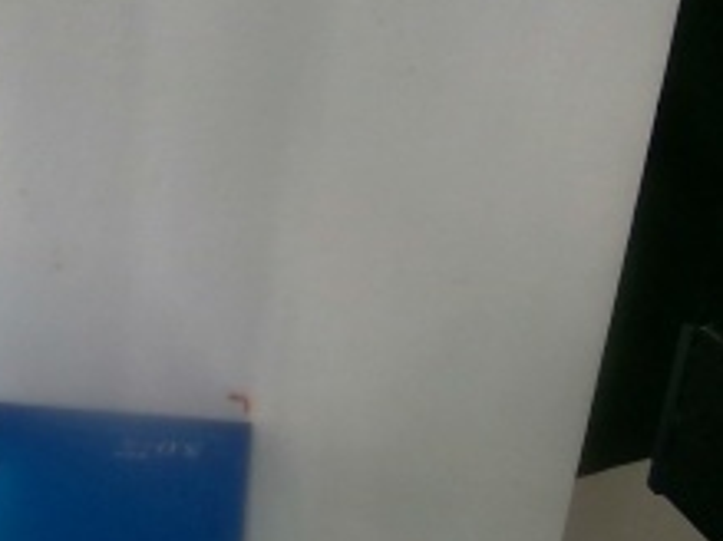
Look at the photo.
Q1. Camera-wise, the point at (711, 74) or the point at (305, 183), which is closer?
A1. The point at (305, 183) is the nearer one.

Q2. Quick one: depth of the point at (61, 433) (cm)?
A2. Roughly 26.5 centimetres from the viewpoint.

Q3. The point at (414, 133) and the point at (625, 301): which is further from the camera?
A3. The point at (625, 301) lies farther out.

Q4. Say how much deeper the point at (599, 367) sits than the point at (186, 186). I need it in cm.
A4. 4.1 centimetres, approximately.

Q5. What distance is there between the point at (414, 133) and the point at (625, 301) (cm)?
A5. About 20.2 centimetres apart.

